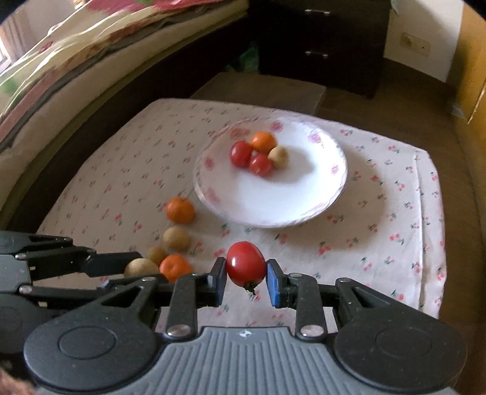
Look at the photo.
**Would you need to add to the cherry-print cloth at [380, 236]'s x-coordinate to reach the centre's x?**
no

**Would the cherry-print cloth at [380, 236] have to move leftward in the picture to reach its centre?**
yes

